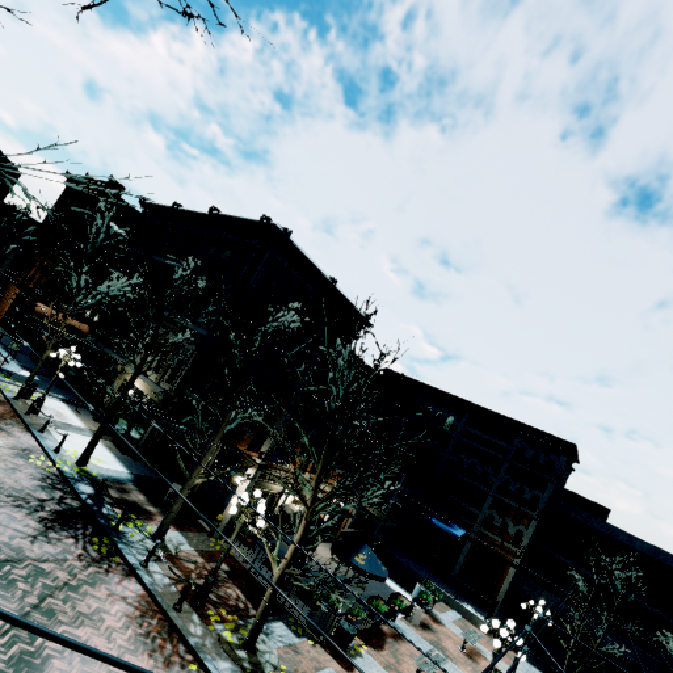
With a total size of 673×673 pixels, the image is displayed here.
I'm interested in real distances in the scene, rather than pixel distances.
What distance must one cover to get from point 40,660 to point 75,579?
9.67ft

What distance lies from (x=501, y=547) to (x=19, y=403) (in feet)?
92.6

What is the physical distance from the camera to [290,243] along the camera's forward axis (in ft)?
78.3

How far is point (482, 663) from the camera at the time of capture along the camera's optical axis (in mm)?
18084

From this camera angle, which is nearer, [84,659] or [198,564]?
[84,659]

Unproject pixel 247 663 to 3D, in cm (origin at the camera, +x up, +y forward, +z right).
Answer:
(-859, 1046, -232)

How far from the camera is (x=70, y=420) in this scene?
2240 cm

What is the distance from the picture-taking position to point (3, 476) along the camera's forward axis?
13.9 meters

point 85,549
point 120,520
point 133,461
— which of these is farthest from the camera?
point 133,461

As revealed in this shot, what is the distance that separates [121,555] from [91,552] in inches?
34.2

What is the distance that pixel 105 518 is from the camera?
1421cm

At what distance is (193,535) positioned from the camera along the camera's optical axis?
1623 centimetres

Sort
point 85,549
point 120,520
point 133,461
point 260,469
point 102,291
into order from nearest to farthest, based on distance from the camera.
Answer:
point 85,549 → point 120,520 → point 260,469 → point 133,461 → point 102,291

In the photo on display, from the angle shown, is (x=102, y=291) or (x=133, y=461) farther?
(x=102, y=291)

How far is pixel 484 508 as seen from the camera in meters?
27.2

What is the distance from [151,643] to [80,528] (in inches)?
203

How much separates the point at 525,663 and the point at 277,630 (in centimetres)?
1672

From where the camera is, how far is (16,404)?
20.7m

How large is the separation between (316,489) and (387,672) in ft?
25.6

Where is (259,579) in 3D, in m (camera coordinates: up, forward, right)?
(-9.18, 15.23, -2.89)

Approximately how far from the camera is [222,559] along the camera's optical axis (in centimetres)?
1210

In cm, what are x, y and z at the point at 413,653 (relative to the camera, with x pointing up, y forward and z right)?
(-1266, 1565, 308)

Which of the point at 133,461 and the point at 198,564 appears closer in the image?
the point at 198,564
